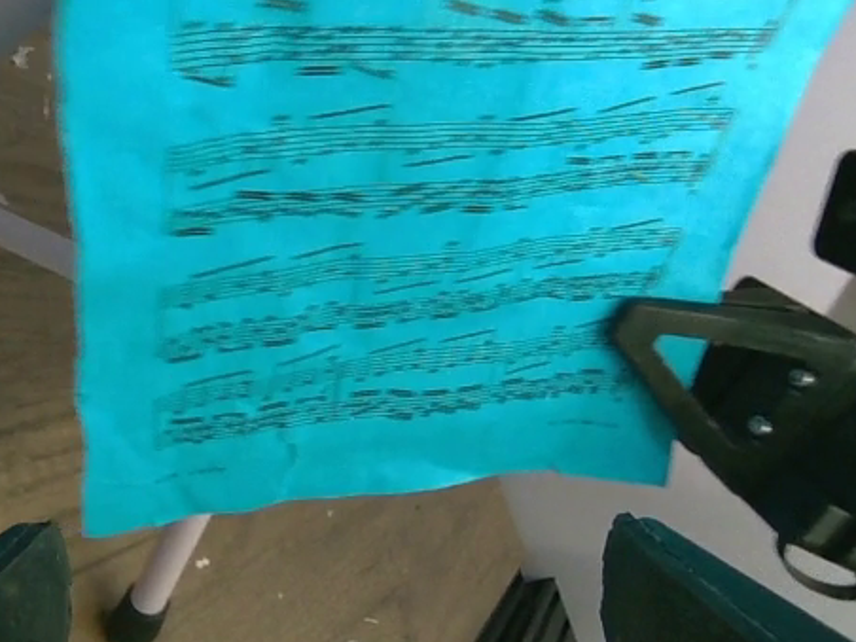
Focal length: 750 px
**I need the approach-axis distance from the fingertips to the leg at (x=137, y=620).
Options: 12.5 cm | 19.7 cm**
12.5 cm

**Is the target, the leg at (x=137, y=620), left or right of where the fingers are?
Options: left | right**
left

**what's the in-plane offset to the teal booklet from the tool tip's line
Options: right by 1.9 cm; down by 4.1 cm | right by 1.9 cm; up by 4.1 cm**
right by 1.9 cm; up by 4.1 cm

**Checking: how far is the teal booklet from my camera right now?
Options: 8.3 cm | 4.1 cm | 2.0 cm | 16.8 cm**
16.8 cm

